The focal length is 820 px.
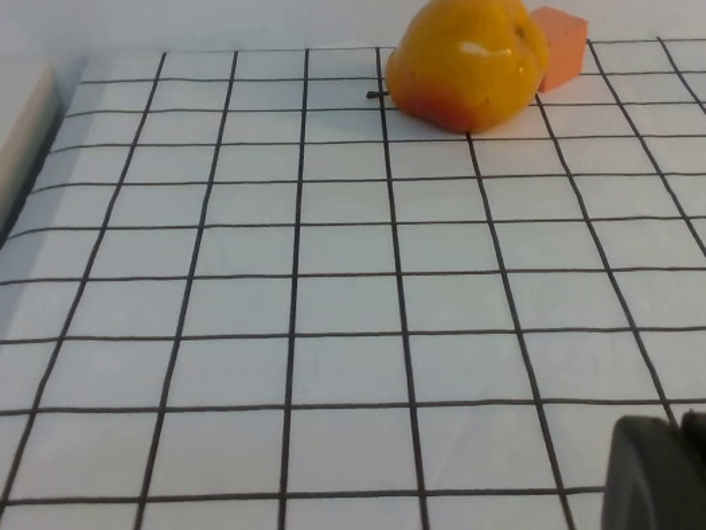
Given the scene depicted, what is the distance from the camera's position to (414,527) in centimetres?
28.2

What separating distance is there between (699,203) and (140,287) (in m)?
0.285

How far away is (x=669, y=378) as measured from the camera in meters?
0.333

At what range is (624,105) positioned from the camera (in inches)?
20.01

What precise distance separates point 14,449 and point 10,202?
0.195 m

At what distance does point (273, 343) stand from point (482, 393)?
0.091 meters

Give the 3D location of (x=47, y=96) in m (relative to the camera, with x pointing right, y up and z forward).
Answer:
(-0.201, 0.111, 0.544)

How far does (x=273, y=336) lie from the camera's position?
355 mm

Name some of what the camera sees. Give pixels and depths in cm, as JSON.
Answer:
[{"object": "gridded bench", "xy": [331, 341], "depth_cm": 35.3}]

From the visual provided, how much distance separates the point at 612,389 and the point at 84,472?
8.09 inches

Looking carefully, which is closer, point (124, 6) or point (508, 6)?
point (508, 6)

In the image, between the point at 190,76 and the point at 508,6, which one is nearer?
the point at 508,6

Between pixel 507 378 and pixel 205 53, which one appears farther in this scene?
pixel 205 53

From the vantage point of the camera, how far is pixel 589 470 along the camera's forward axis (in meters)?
0.299

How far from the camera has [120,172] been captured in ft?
1.492

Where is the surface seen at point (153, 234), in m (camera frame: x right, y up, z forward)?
(-0.100, 0.015, 0.412)

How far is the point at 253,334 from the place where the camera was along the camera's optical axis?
0.356 metres

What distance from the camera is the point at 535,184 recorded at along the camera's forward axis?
442 millimetres
